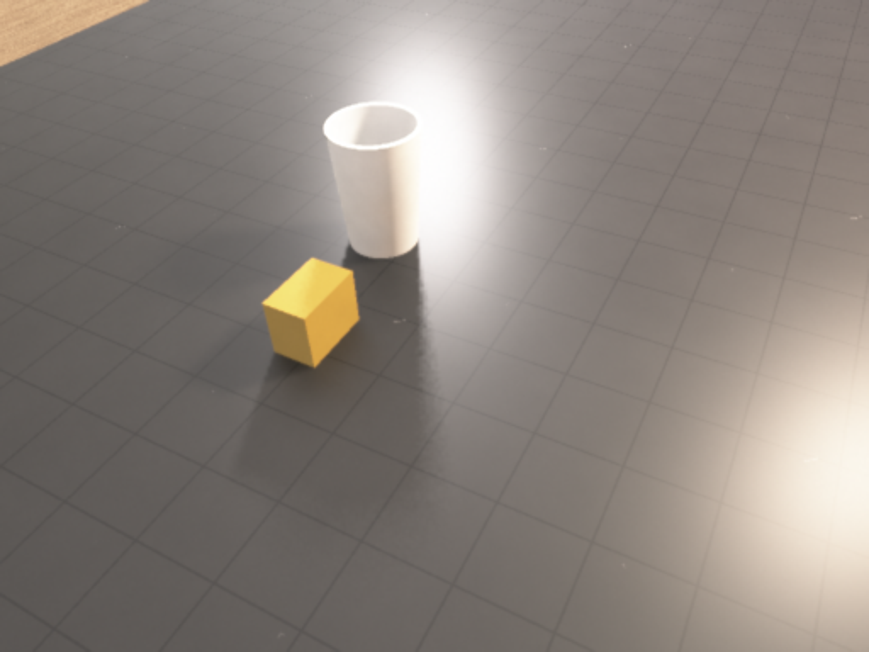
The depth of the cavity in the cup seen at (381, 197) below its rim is 0.080 m.
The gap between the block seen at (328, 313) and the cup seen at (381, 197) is 0.055 m.
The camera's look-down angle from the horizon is 42°.
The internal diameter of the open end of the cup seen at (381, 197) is 0.058 m.
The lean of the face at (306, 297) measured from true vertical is 90°.
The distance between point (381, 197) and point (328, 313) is 0.092 m.
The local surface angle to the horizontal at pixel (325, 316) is 90°.
